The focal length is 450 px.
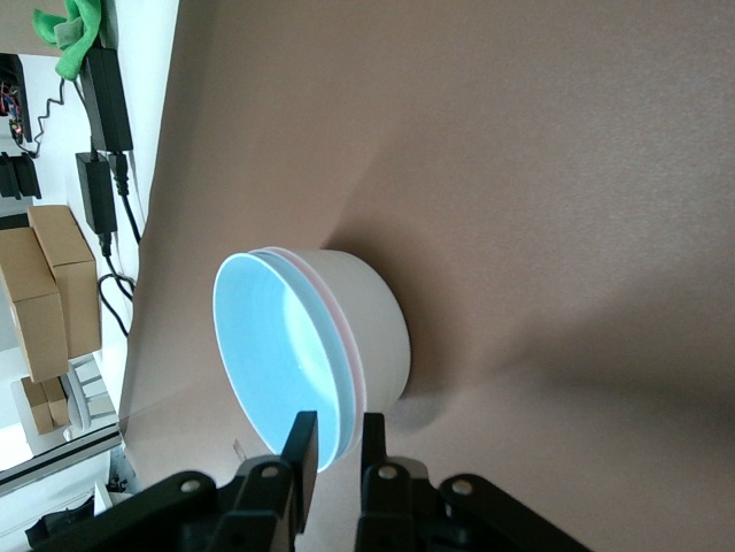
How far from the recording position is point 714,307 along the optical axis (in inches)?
5.44

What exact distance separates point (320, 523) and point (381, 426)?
0.28 m

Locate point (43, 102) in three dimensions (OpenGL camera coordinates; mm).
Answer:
(-657, 351, -883)

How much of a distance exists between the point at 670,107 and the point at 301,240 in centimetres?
21.4

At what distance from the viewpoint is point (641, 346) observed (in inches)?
6.17

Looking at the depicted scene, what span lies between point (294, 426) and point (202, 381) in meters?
0.41

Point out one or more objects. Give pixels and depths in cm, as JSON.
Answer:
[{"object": "blue bowl", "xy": [276, 358], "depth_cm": 29.1}, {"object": "white bowl", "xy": [377, 334], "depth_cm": 21.4}, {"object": "pink bowl", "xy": [333, 309], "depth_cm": 20.4}]

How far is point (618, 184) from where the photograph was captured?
15.0cm

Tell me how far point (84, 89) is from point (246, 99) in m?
0.33

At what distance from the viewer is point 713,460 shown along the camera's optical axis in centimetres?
14.8

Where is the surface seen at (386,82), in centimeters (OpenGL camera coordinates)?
(0.8, 9.4, -21.3)

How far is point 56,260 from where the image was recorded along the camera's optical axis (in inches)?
33.39

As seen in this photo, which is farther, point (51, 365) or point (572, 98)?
point (51, 365)

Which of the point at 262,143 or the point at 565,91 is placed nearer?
the point at 565,91

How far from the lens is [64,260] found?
852mm

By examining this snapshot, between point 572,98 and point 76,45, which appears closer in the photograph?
point 572,98

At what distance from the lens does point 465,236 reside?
20.1cm

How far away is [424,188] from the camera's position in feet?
0.69
